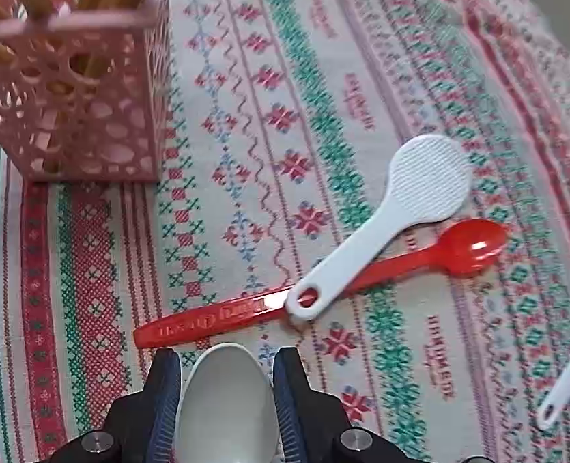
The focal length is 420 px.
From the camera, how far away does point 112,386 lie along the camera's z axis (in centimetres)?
15.0

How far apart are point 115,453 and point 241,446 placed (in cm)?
6.1

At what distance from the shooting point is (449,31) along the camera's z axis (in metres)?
0.28

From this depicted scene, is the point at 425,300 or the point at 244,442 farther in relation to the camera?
the point at 425,300

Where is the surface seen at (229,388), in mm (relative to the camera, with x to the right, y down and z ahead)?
(-17, 50, 126)

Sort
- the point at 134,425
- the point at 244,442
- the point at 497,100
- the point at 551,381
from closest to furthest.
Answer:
the point at 134,425 → the point at 244,442 → the point at 551,381 → the point at 497,100

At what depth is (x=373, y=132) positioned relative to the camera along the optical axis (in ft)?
0.73

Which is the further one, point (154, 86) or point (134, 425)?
point (154, 86)

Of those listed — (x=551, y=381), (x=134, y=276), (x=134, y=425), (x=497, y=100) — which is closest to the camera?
(x=134, y=425)

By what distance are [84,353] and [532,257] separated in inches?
9.54

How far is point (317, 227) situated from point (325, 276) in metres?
0.03

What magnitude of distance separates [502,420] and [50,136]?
0.811 feet

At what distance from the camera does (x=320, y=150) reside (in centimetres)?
21.2

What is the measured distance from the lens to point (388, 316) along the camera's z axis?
0.19 meters

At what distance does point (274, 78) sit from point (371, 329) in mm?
143

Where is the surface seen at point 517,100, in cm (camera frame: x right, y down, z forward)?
(17.6, -9.8, 26.8)

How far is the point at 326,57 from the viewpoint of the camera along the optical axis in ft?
0.78

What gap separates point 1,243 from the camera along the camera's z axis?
0.16 metres

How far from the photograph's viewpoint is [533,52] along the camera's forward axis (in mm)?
299

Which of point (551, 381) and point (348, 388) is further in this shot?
point (551, 381)

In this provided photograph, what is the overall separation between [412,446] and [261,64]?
0.21 metres

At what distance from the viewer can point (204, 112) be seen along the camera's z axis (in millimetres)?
207

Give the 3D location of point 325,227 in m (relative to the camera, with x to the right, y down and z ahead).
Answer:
(0.019, -0.002, 0.196)
